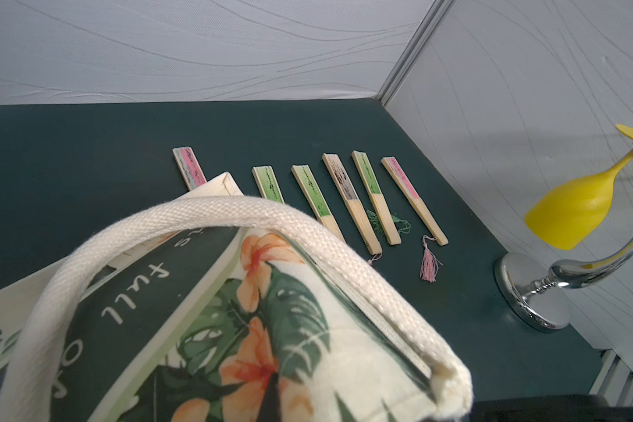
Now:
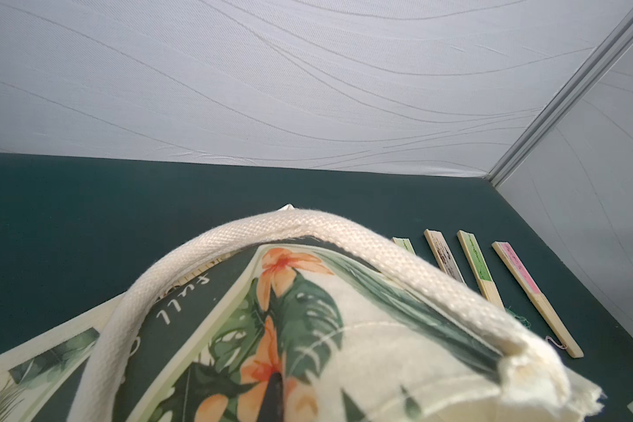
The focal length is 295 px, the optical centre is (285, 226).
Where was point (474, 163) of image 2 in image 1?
[365, 84]
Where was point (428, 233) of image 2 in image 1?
[326, 157]
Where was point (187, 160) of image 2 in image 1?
[40, 102]
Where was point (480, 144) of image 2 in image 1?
[369, 62]
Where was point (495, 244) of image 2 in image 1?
[383, 160]
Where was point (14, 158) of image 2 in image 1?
out of view
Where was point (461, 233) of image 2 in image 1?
[355, 153]
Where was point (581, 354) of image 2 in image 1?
[446, 241]
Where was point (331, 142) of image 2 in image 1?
[220, 68]
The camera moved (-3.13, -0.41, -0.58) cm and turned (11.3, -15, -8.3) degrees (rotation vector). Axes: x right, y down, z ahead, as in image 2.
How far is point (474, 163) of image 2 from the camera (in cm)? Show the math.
Same point in image 1: (365, 84)
Lens distortion: small, but non-square pixels can throw off triangulation
Depth ≈ 73.3 cm
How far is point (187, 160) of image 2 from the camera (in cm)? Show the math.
Same point in image 1: (40, 102)
Lens distortion: small, but non-square pixels can throw off triangulation
Depth ≈ 55.0 cm
